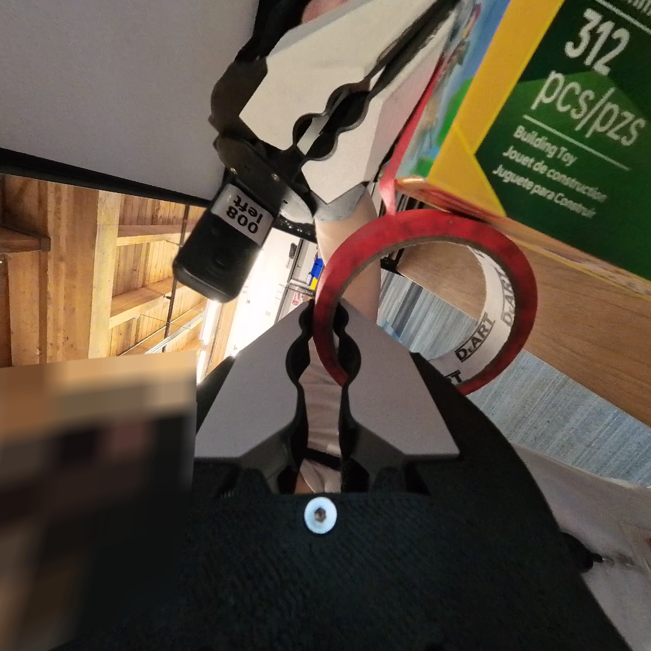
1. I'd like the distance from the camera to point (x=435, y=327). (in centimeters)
Around 288.0 centimeters.
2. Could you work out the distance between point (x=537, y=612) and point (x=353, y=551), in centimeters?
That's roughly 2.7 centimeters.
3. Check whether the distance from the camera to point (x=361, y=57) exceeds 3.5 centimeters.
Yep.
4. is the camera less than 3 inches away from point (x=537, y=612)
Yep.
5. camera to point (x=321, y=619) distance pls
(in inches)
Its depth is about 1.5 inches.
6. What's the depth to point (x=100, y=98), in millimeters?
348 millimeters or so.
